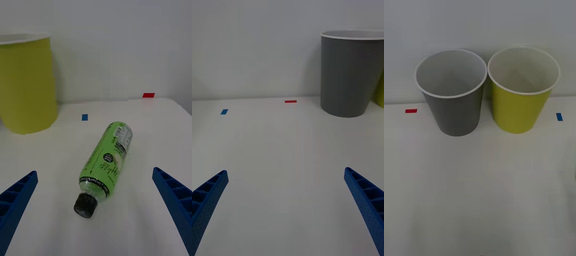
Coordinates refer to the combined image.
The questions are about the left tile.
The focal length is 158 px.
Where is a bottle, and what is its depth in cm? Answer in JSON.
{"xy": [105, 160], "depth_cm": 26.8}
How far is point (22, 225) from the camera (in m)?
0.244
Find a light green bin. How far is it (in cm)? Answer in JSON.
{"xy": [26, 84], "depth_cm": 35.1}
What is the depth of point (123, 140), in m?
0.317
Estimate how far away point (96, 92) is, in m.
0.561
